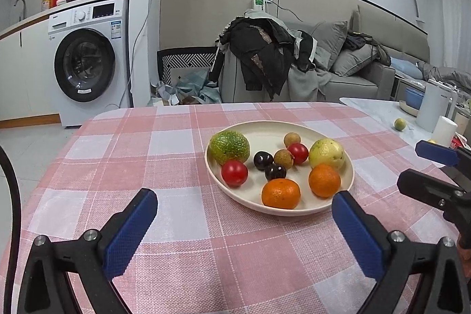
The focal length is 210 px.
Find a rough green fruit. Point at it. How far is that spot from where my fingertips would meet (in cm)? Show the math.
Where the fingertips would meet: at (243, 184), depth ~ 13.1 cm
Rough green fruit: at (228, 145), depth ~ 24.5 cm
Ahead = object depth - fingertip depth = 24.5 - 13.1 = 11.4 cm
Right of the fingertips ~ -1.8 cm
Down from the fingertips ~ -1.6 cm
Straight-line distance = sqrt(ahead**2 + right**2 + down**2) = sqrt(11.4**2 + (-1.8)**2 + (-1.6)**2) = 11.7 cm
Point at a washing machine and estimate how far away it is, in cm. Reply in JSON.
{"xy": [87, 36], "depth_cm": 87.8}
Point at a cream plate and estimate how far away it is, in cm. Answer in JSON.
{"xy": [263, 135], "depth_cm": 33.9}
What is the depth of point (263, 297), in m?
0.125
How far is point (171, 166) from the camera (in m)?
0.266
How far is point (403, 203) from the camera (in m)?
0.211
